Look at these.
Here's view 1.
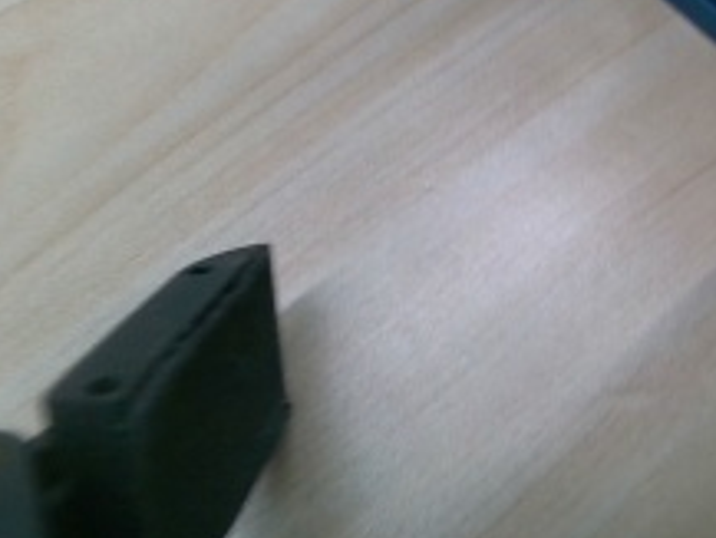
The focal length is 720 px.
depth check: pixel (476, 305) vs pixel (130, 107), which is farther pixel (130, 107)
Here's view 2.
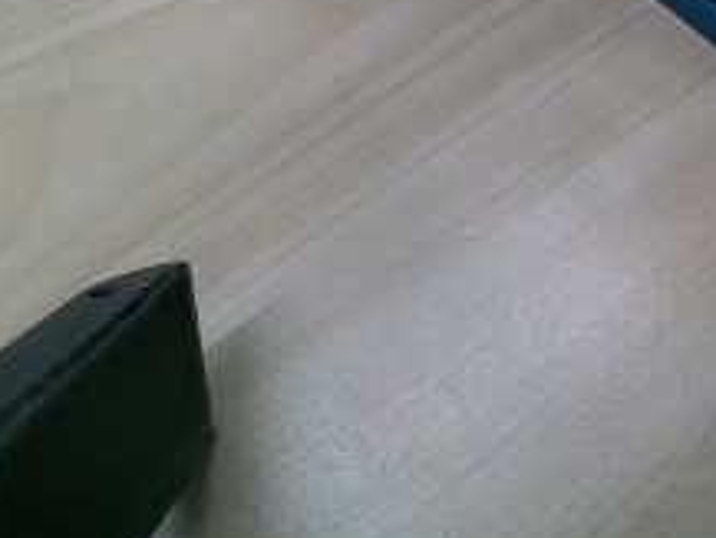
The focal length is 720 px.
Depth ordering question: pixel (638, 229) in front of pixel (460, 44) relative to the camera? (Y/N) Y
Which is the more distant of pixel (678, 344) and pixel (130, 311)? pixel (678, 344)
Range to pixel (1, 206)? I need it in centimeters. 12.5
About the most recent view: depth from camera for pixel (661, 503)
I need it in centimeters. 8.9
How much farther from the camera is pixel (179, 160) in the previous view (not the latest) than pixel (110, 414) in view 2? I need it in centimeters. 5.4
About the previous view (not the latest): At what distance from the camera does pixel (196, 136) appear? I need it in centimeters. 12.6
